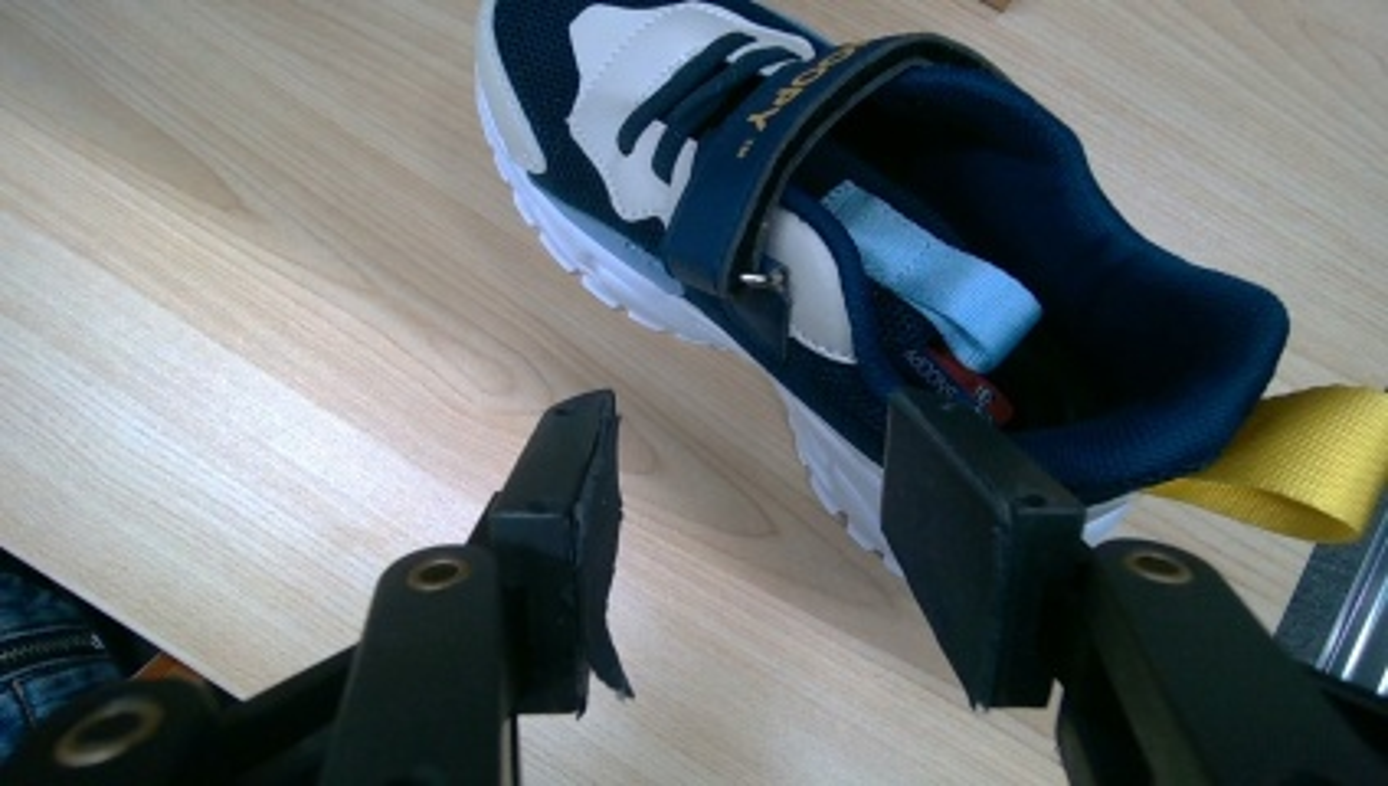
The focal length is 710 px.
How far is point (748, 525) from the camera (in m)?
0.211
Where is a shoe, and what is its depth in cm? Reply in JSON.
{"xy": [731, 119], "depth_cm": 13.8}
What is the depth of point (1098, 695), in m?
0.067
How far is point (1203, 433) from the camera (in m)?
0.111
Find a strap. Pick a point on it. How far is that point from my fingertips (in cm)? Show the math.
Where the fingertips would meet: pixel (749, 434), depth ≈ 11.2 cm
Strap: pixel (1294, 483), depth ≈ 10.4 cm
Forward = object depth - fingertip depth = 10.4 - 11.2 = -0.8 cm
Right of the fingertips ≈ 8.0 cm
Down from the fingertips ≈ 0.7 cm
Straight-line distance = √(forward² + right² + down²) = √((-0.8)² + 8.0² + 0.7²) = 8.1 cm
